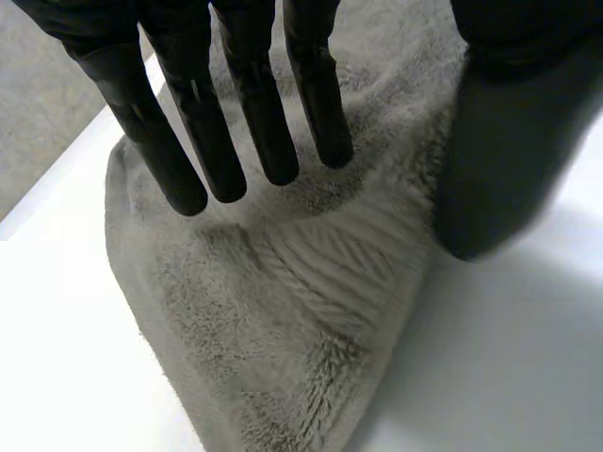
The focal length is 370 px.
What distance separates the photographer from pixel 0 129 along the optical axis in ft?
1.789

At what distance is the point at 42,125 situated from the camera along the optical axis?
1.877 feet

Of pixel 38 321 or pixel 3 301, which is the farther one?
pixel 3 301

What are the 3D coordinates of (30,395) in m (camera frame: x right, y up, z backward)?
(-0.171, -0.105, -0.231)

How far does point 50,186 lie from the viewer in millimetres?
506

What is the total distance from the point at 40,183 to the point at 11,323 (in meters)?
0.337

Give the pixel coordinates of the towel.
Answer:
[311, 311]

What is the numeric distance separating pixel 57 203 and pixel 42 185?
15.7 cm

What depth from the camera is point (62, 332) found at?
0.823ft

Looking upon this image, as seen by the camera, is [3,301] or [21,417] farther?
[3,301]

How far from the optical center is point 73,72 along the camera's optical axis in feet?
1.875

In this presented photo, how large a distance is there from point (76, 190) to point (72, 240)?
0.104 metres

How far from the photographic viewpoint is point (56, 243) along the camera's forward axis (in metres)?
0.356

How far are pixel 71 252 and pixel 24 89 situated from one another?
382 mm

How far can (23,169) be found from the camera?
22.69 inches

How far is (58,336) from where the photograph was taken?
0.251 m

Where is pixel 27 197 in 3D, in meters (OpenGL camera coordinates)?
(-0.420, 0.049, -0.560)

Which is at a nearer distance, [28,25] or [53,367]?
[53,367]
